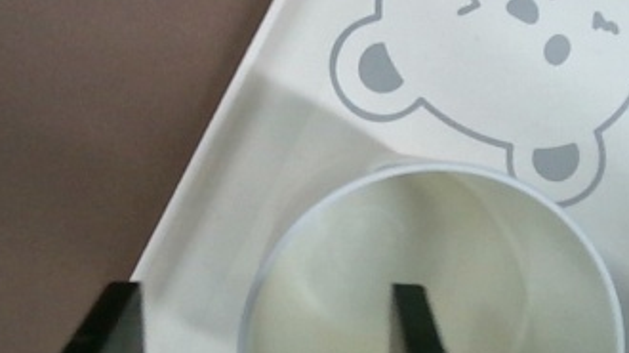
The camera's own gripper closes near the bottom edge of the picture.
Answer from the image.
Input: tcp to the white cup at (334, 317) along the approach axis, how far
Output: approximately 5.1 centimeters
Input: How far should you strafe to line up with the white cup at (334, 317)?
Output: 1.7 centimeters right
